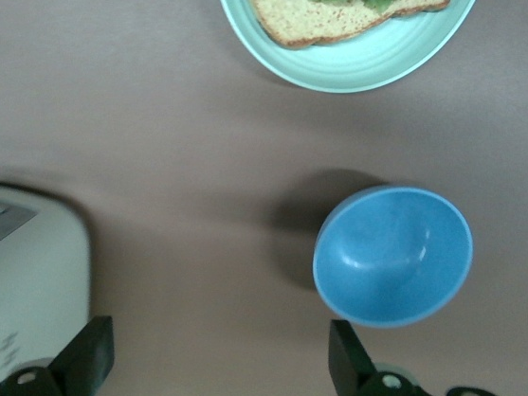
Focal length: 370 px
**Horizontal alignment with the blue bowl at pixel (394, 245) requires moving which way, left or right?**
right

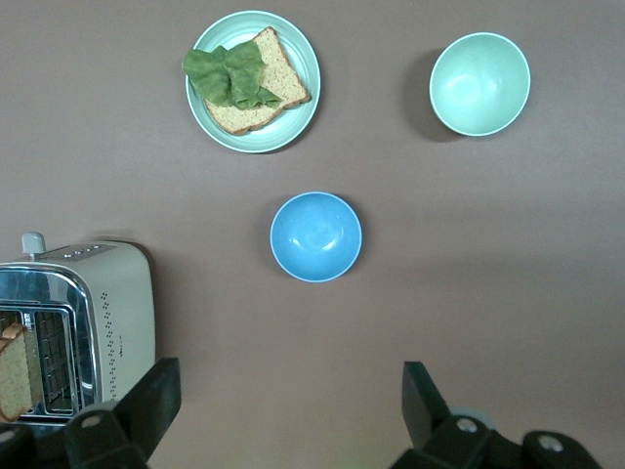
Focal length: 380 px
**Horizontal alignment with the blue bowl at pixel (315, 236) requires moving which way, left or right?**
right

